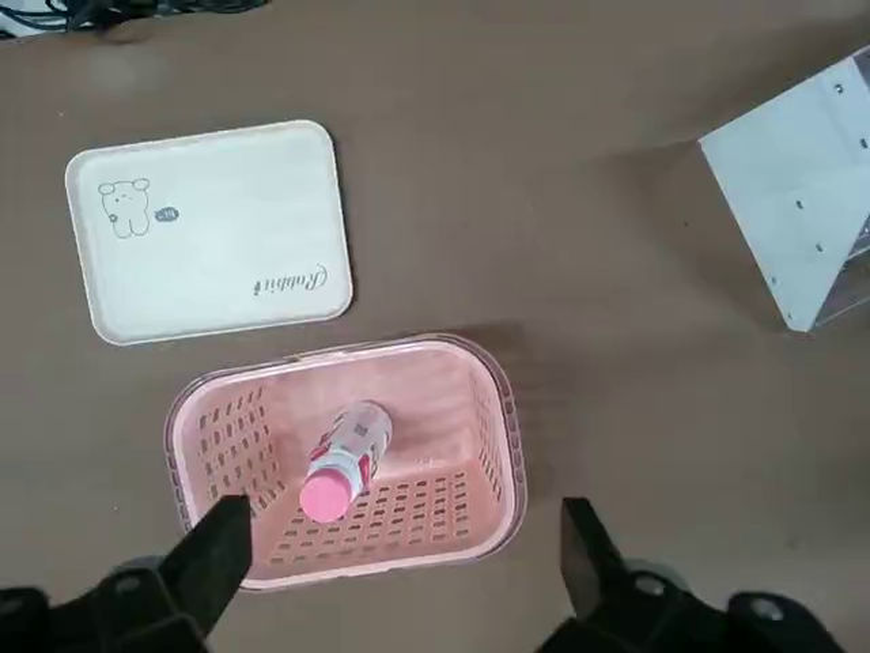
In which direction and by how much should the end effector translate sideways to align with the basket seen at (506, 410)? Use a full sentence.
The left/right gap between the gripper fingers and the basket seen at (506, 410) measures 6.0 cm to the right.
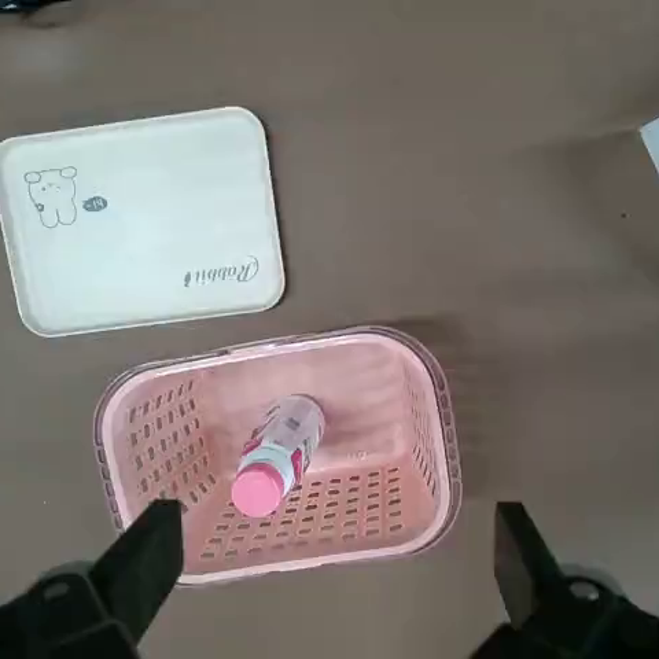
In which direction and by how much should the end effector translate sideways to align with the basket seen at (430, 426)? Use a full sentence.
The left/right gap between the gripper fingers and the basket seen at (430, 426) measures 5.3 cm to the right.
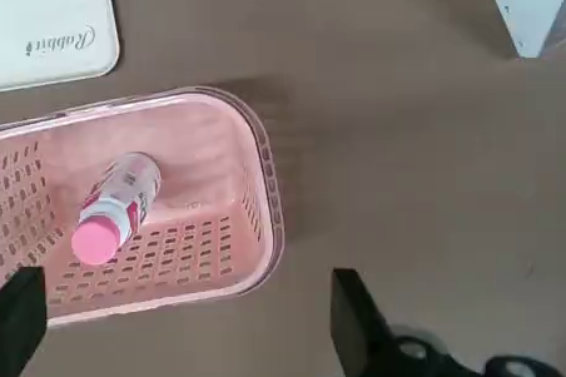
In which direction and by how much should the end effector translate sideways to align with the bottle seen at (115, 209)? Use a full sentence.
The left/right gap between the gripper fingers and the bottle seen at (115, 209) measures 8.7 cm to the left.
